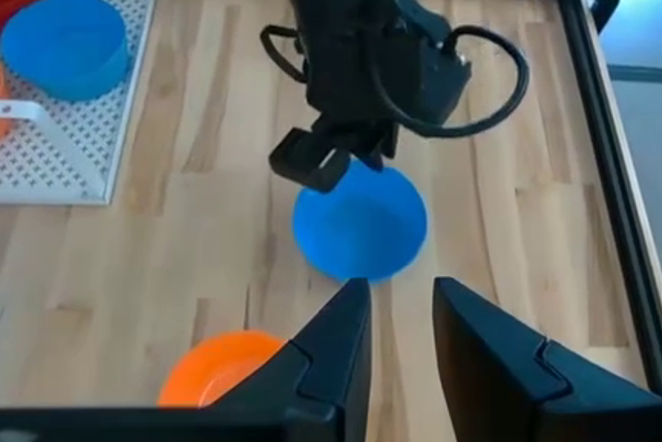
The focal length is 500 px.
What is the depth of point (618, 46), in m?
1.83
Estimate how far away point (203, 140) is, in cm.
52.0
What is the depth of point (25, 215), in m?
0.47
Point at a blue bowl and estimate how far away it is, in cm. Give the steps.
Position in the image: (360, 226)
Edge pixels: (305, 258), (416, 188)
Span in pixels = √((416 − 305)² + (258 − 188)²) = 131 px
Actual span ≈ 12.5 cm
Depth = focal length × actual span / span in pixels = 500 × 12.5 / 131 = 47.7 cm
